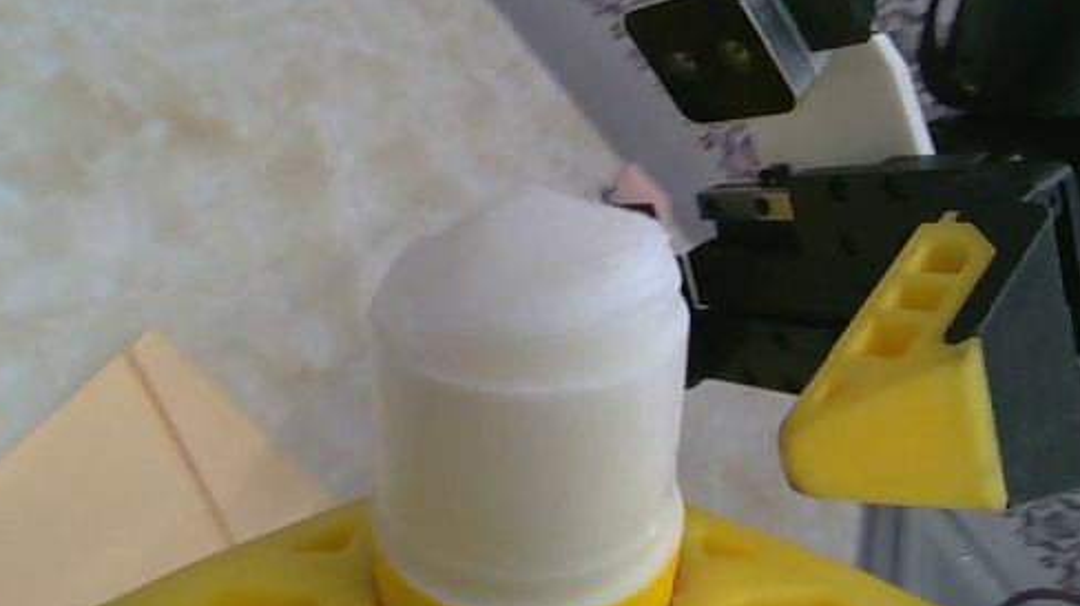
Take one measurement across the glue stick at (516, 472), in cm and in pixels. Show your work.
True size ≈ 2.2 cm
Edge pixels: (377, 472), (673, 472)
Size in pixels = 673 − 377 = 296 px
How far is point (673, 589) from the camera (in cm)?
7.2
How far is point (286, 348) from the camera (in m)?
0.382
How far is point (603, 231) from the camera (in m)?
0.061
